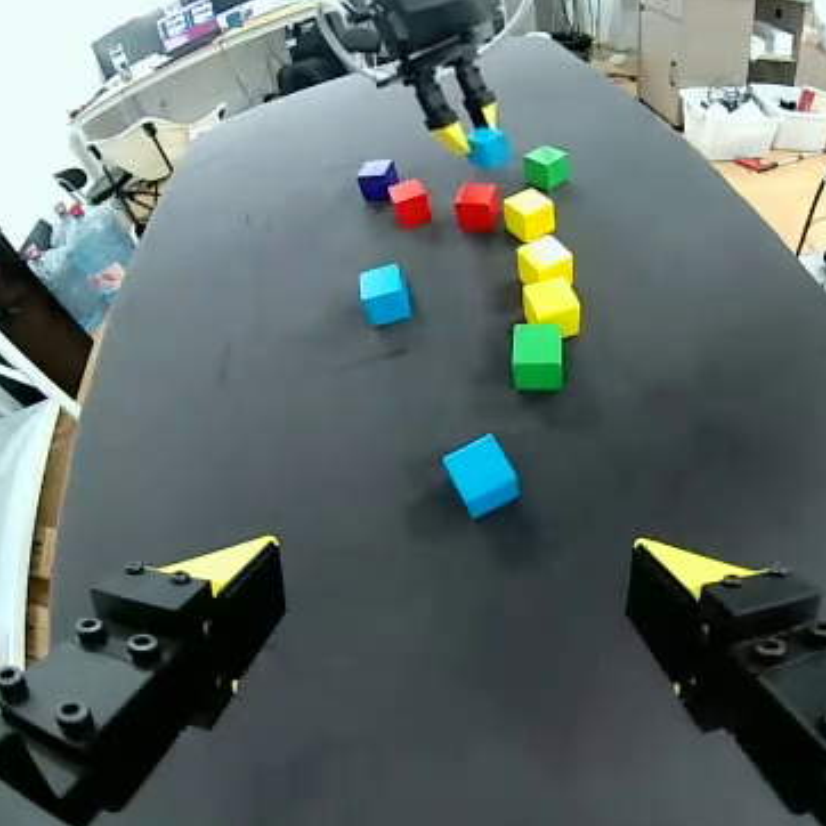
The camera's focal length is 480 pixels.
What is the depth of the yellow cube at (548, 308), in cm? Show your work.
True size ≈ 3.7 cm
Opposite edges: (523, 308), (580, 308)
Size in pixels = 580 - 523 = 57 px
Depth = focal length * true size / size in pixels = 480 * 3.7 / 57 = 31.2 cm
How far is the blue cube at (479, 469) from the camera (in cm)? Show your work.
True size ≈ 3.7 cm
Opposite edges: (468, 446), (499, 507)
Size in pixels = sqrt((499 - 468)^2 + (507 - 446)^2) = 68 px
Depth = focal length * true size / size in pixels = 480 * 3.7 / 68 = 26.1 cm
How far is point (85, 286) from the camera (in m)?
1.639
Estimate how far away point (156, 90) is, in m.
2.458
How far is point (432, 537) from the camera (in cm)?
26.1
